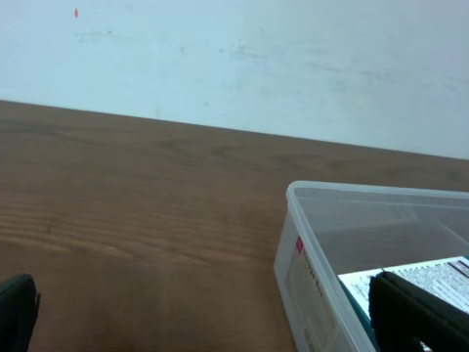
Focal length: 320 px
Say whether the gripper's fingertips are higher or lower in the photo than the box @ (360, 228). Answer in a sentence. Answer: In the photo, the gripper's fingertips appear lower than the box @ (360, 228).
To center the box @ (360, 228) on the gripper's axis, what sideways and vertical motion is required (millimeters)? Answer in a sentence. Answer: To center the box @ (360, 228) on the tool axis, the gripper moves 151mm right and 118mm down.
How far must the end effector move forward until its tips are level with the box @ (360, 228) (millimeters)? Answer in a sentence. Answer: Measured along the approach axis, the fingertips are short of the box @ (360, 228) by 198mm.
